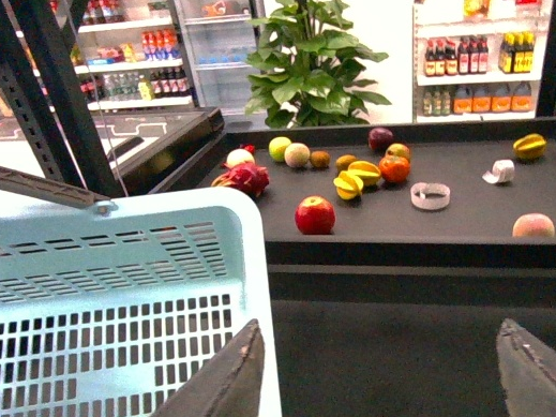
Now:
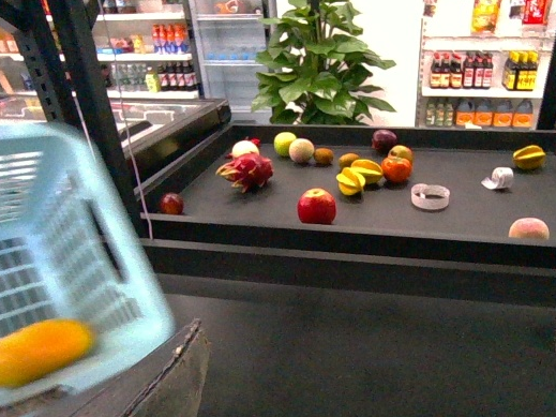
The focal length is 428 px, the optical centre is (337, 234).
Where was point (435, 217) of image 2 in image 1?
[436, 217]
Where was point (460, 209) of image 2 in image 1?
[461, 208]
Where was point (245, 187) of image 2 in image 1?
hidden
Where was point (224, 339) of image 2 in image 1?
hidden
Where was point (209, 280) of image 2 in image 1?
hidden
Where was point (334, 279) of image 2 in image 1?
[336, 292]
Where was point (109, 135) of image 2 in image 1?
[98, 160]
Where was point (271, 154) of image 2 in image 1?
[267, 161]
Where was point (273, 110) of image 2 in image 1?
[268, 112]
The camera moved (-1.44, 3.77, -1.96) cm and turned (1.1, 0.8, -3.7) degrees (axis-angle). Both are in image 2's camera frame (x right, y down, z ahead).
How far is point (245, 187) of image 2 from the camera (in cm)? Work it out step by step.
Match in image 1: hidden, so can't triangulate
Estimated depth ≈ 121.0 cm
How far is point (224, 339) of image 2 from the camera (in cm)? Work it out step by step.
Match in image 1: hidden, so can't triangulate
Estimated depth ≈ 72.0 cm
